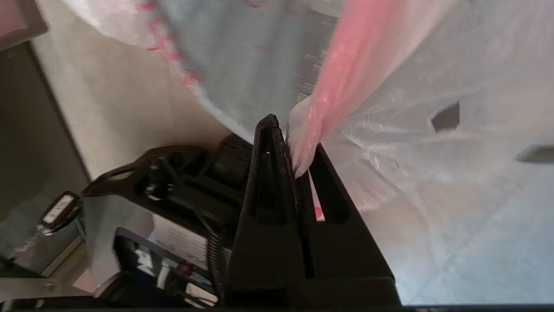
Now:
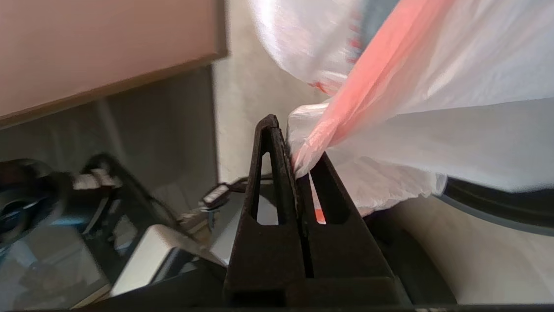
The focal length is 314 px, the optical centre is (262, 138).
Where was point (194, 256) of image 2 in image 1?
[38, 301]
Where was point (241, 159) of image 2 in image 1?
[108, 150]
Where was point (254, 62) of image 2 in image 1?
[82, 32]
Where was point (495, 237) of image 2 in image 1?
[364, 167]
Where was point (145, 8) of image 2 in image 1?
out of view
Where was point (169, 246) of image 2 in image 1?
out of view
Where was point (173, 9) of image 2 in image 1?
out of view
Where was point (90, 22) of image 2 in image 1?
out of view
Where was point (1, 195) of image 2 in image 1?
out of view
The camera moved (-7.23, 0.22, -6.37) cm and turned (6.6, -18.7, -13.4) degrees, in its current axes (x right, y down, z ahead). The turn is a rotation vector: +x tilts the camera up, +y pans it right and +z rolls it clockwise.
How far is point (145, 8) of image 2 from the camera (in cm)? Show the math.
In image 1: out of view, so can't triangulate
Depth by eye ≈ 64.5 cm
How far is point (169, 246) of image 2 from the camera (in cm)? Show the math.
In image 1: out of view, so can't triangulate
Depth by eye ≈ 45.9 cm
